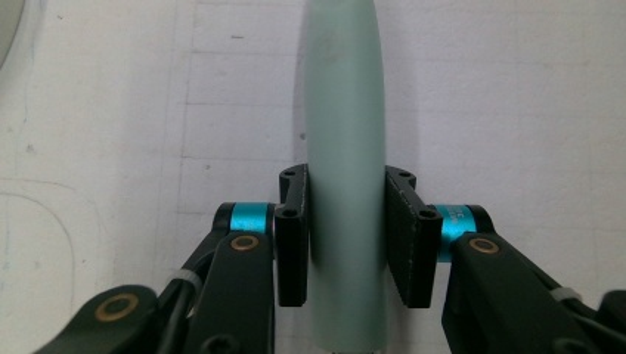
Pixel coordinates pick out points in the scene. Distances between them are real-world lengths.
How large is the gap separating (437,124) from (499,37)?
0.041 meters

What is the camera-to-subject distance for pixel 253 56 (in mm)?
117

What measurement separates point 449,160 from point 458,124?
0.044ft

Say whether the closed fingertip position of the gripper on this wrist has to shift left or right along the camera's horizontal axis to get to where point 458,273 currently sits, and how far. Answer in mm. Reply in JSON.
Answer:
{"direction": "right", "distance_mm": 21}

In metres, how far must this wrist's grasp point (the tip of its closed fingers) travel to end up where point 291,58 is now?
0.054

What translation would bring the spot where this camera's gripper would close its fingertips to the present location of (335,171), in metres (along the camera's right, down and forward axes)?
(-0.004, -0.009, -0.029)

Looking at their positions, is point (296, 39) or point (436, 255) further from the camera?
point (296, 39)

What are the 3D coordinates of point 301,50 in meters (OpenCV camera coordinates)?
(-0.004, -0.046, 0.117)

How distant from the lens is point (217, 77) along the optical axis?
0.382ft

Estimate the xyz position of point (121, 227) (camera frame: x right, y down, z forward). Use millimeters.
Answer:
(-67, 18, 111)

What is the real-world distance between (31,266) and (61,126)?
50 millimetres

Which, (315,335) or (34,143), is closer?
(315,335)

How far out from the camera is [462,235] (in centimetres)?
7.0

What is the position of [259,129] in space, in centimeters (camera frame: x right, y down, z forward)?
(-1.9, -1.7, 11.4)

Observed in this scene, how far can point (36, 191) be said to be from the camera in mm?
112

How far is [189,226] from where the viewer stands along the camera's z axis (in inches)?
4.36

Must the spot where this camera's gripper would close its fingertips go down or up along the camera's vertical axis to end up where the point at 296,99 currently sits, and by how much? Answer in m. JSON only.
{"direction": "up", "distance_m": 0.035}

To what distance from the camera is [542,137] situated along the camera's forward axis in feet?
0.372

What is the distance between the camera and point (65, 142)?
0.375 ft

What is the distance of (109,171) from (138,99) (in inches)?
1.09

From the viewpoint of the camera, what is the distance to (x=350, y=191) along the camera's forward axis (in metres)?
0.083

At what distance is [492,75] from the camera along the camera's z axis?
116 mm

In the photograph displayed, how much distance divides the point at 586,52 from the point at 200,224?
0.503ft

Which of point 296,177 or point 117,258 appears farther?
point 117,258

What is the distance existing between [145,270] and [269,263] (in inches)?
2.74
